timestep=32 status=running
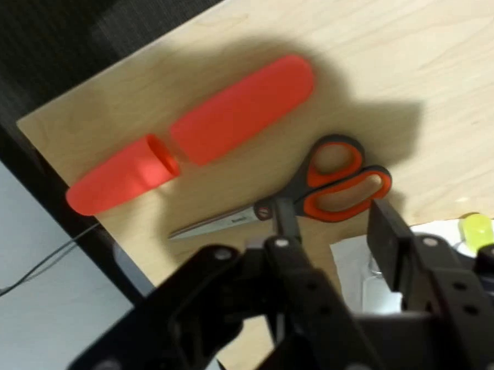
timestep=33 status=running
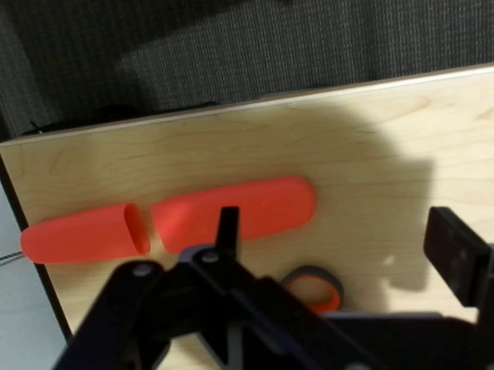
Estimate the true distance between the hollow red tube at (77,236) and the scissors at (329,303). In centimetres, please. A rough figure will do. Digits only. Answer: 20
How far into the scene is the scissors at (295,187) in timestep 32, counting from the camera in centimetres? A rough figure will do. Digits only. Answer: 34
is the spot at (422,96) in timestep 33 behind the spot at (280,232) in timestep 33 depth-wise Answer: No
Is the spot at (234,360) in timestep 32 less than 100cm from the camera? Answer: Yes
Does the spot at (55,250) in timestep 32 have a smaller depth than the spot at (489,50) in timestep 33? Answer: No
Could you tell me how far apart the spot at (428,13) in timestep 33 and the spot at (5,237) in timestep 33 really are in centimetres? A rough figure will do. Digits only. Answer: 133
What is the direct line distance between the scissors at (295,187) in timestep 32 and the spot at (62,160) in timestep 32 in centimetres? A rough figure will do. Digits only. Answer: 21
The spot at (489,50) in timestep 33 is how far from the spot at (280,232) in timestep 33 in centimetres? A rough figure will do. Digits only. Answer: 90
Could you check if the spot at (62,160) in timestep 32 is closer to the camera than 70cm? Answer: Yes
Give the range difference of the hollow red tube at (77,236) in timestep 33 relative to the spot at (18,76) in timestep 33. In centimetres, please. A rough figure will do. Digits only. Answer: -92
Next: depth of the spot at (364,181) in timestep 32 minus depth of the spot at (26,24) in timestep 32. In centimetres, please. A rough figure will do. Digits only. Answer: -79
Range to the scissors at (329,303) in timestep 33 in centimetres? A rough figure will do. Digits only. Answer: 30
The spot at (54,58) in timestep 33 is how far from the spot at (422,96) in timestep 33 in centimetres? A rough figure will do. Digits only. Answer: 119
